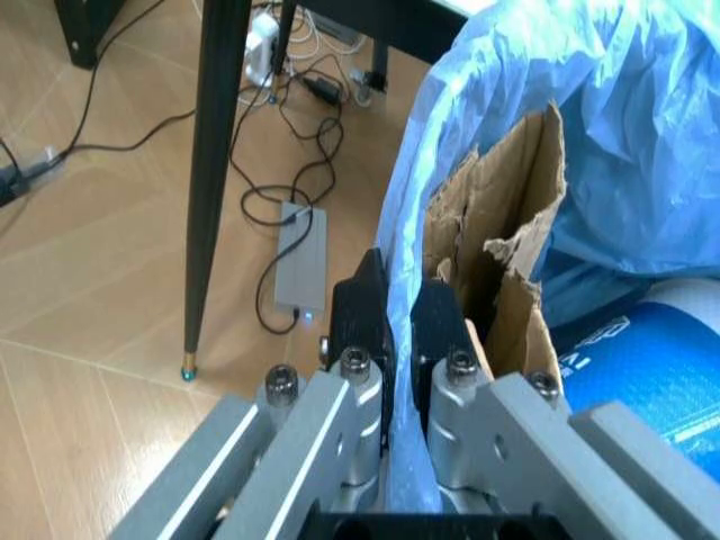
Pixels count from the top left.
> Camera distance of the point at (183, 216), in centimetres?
Roughly 100.3 cm from the viewpoint.
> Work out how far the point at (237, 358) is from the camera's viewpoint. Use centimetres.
Its depth is about 89.1 cm.
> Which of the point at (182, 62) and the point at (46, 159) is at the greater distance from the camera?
The farther one is the point at (182, 62).
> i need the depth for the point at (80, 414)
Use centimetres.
It's 75.3 cm away.
